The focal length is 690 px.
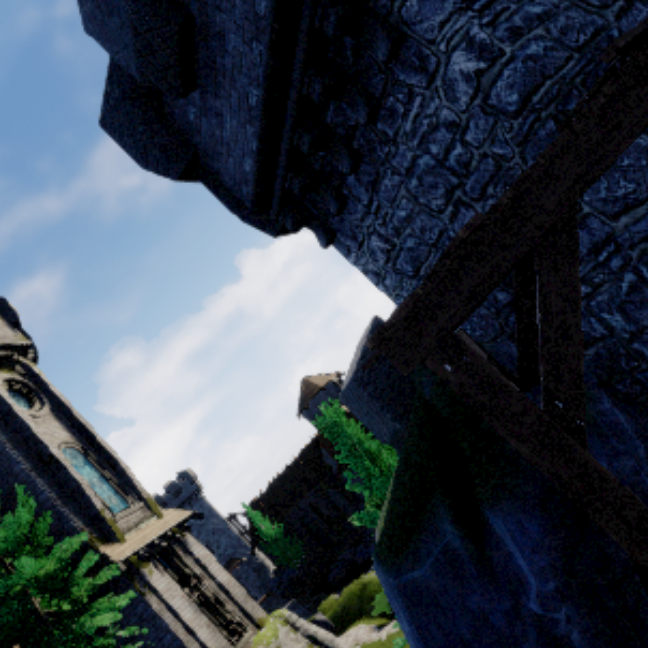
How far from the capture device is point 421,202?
8394mm

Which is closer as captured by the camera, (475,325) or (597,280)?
(597,280)

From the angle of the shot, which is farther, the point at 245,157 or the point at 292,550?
the point at 292,550

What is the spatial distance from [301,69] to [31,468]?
2364 cm

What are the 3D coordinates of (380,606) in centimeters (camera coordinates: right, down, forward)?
(305, 1562, 3839)

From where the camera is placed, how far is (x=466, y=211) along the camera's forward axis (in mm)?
7902

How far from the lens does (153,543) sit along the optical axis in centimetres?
2766

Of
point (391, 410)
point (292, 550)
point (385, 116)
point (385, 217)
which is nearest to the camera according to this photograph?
point (385, 116)

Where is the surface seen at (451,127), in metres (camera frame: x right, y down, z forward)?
(1.31, -2.04, 7.17)

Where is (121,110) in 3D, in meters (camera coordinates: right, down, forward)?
(-3.36, -3.51, 11.13)

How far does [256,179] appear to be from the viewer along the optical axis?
9.91 metres

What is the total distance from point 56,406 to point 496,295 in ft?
88.4

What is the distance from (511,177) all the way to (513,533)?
346 centimetres

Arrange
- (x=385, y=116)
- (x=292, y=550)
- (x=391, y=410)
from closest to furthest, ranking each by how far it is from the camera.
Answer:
(x=385, y=116) < (x=391, y=410) < (x=292, y=550)

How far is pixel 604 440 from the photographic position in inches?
269

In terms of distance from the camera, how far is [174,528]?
98.3ft

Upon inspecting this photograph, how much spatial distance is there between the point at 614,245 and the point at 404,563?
3.82 meters

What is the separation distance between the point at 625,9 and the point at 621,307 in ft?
9.58

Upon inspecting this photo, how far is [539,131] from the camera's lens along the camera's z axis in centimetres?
639

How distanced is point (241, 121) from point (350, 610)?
38.0m

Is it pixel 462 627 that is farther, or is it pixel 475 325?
pixel 475 325

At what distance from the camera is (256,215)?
1083 cm

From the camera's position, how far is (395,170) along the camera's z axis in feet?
27.3
